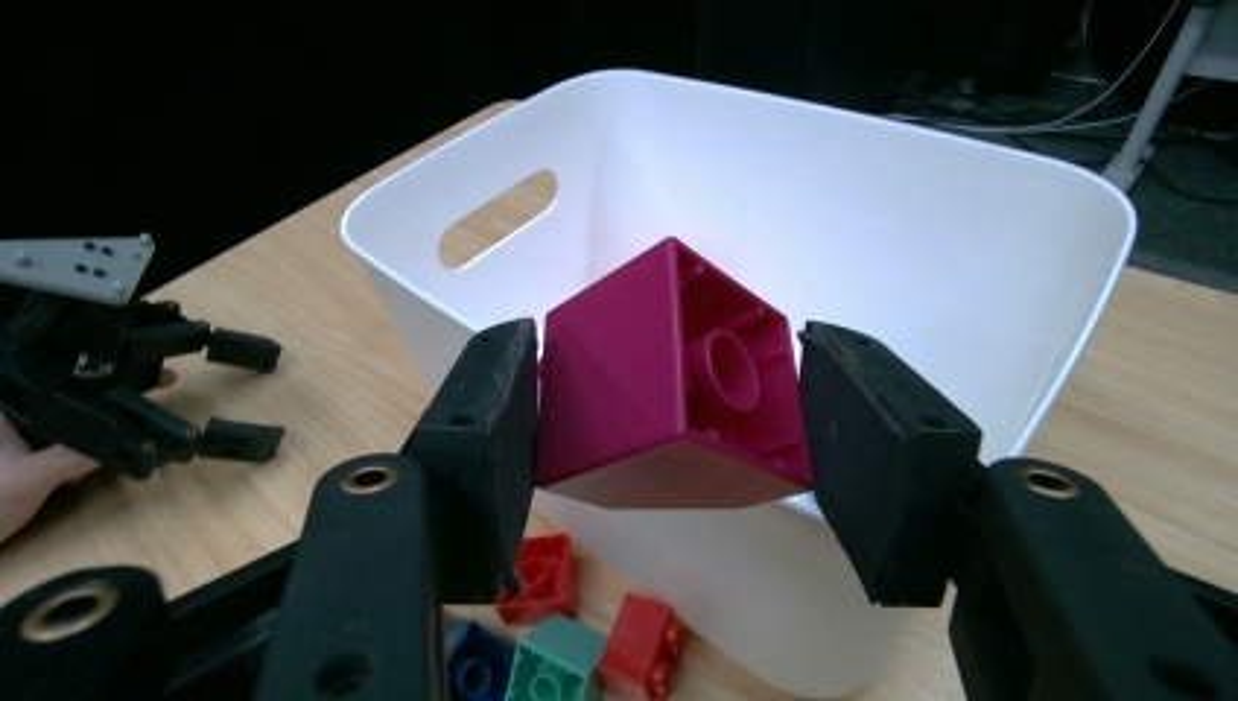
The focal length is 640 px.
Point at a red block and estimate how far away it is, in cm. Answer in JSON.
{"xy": [643, 652], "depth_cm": 23.6}
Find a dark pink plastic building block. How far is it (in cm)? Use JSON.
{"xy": [667, 424], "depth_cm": 8.3}
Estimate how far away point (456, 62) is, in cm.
109.9
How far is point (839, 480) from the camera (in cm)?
8.9
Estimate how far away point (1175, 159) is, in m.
1.581
